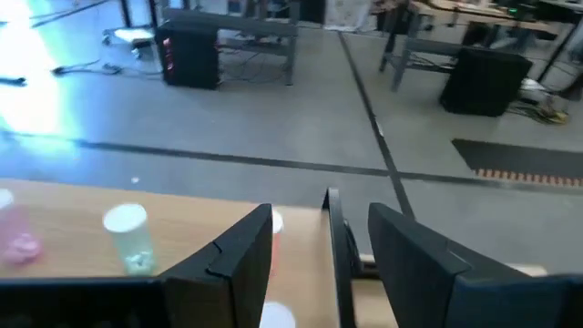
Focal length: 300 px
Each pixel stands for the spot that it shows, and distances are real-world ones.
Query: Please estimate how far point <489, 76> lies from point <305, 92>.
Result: 1.77 metres
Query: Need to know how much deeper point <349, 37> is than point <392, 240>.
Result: 4.76 metres
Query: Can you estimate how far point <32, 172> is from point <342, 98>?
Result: 2.46 metres
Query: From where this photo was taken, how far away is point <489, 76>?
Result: 2.80 metres
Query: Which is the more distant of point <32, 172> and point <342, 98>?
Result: point <342, 98>
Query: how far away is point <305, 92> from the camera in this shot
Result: 2.97 metres
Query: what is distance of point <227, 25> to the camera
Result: 2.71 metres
